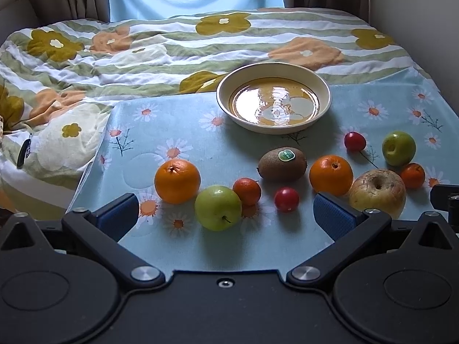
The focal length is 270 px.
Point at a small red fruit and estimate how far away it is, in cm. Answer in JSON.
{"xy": [285, 197], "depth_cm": 32.1}
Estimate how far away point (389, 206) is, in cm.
25.5
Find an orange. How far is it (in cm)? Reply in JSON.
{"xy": [178, 179], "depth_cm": 33.3}
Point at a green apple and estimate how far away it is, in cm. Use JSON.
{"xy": [218, 205], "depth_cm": 29.9}
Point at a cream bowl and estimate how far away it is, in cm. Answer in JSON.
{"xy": [241, 77], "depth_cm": 52.9}
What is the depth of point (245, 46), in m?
1.08
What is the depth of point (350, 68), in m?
0.89
